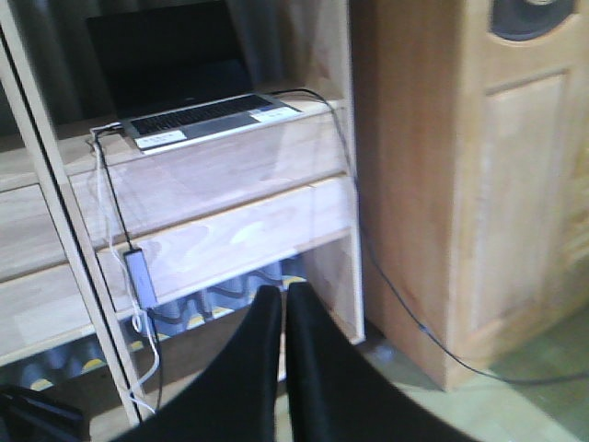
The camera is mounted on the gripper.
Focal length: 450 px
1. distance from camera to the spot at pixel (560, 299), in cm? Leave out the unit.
135.1
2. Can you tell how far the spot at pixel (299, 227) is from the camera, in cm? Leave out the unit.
103.7
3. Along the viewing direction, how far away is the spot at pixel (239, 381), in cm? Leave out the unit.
7.4
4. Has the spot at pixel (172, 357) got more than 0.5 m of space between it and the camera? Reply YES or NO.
YES
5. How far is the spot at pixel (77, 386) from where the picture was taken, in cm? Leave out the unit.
118.4
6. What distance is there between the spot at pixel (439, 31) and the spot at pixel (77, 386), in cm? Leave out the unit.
118.4
